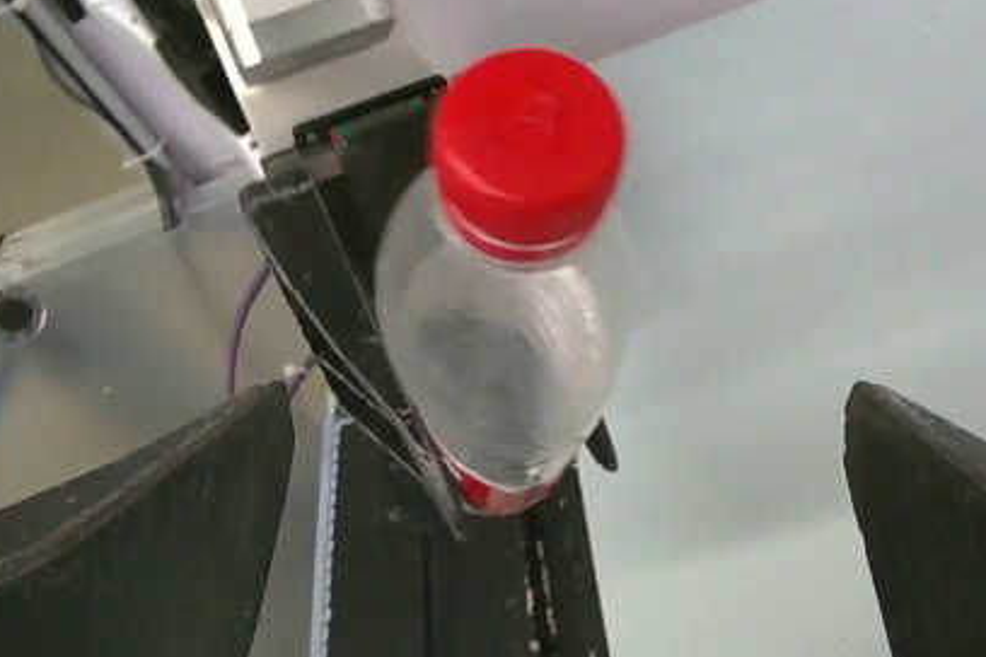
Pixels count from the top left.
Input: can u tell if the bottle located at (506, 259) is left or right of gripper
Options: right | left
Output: left
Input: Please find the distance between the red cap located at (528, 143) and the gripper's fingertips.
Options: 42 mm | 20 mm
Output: 42 mm
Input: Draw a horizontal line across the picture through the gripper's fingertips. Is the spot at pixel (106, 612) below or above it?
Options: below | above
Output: below
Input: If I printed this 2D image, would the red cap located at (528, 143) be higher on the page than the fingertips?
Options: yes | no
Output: yes
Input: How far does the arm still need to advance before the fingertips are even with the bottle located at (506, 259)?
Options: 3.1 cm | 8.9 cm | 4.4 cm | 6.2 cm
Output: 3.1 cm
